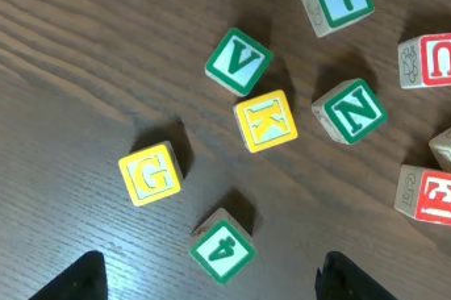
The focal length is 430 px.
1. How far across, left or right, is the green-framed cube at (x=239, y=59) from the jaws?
Right: 18 mm.
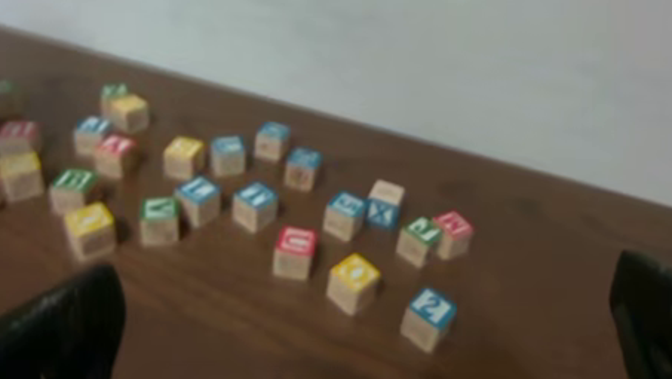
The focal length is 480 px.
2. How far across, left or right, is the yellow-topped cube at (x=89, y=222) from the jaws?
Left: 221 mm.
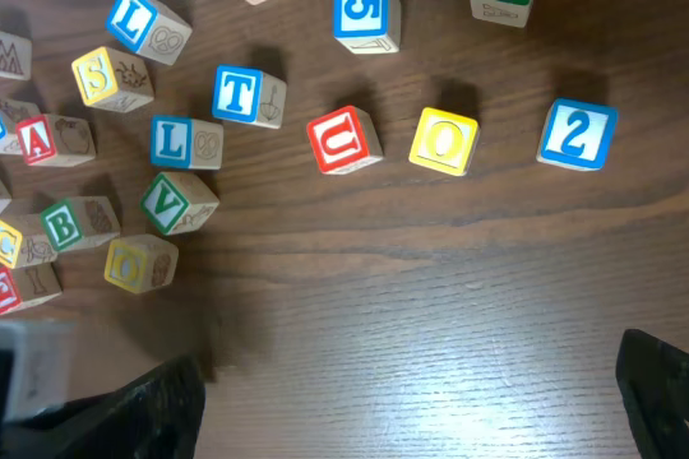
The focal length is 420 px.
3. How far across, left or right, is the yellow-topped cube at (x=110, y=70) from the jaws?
Left: 182 mm.
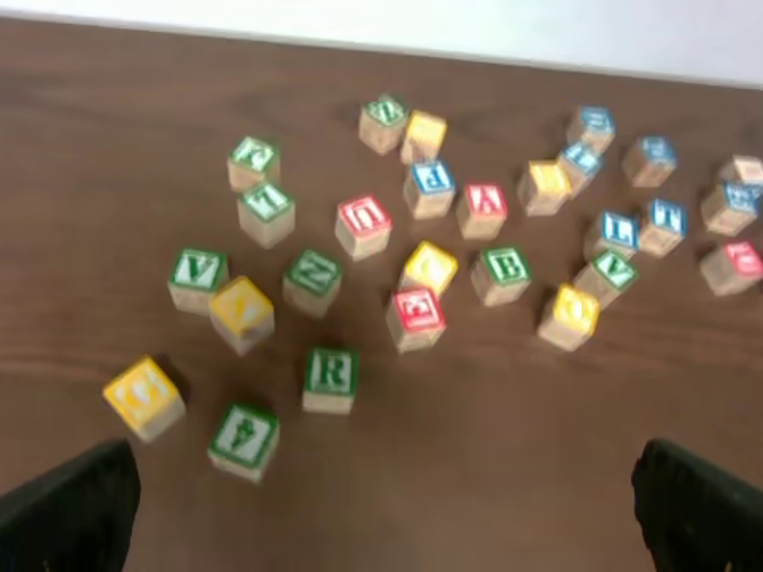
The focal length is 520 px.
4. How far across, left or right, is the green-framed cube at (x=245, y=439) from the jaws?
Left: 75 mm.
